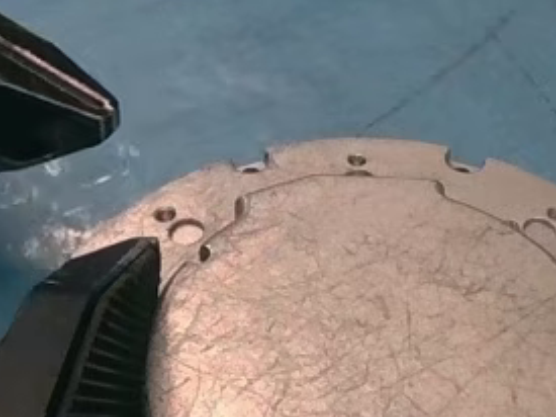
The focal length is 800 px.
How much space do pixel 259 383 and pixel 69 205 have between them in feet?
0.31

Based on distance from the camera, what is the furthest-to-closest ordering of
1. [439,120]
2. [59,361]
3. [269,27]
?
1. [269,27]
2. [439,120]
3. [59,361]

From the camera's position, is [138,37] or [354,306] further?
[138,37]

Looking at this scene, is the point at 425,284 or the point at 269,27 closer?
the point at 425,284

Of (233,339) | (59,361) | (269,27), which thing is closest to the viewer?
(59,361)

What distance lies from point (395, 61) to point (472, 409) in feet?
0.41

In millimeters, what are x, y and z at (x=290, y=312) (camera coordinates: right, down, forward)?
(1, 13, 98)

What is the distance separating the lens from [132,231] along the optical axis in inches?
4.48

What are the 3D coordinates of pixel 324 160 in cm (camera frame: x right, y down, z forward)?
(0.7, -0.7, 12.5)

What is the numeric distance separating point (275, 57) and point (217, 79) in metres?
0.02

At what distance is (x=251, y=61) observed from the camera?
0.668 ft

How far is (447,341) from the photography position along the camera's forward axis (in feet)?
0.31

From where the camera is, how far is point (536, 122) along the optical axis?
17.9 centimetres

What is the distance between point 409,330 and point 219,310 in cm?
2.3

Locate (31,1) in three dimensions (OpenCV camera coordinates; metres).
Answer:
(-0.073, -0.061, 0.234)

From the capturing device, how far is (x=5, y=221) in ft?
0.56

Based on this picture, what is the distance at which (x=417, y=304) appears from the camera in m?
0.10

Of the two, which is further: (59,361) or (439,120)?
(439,120)

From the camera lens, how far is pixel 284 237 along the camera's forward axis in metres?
0.11

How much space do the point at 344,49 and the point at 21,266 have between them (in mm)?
96

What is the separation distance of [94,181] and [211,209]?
0.224ft

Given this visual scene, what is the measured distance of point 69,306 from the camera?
8.3cm

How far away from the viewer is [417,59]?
198 millimetres
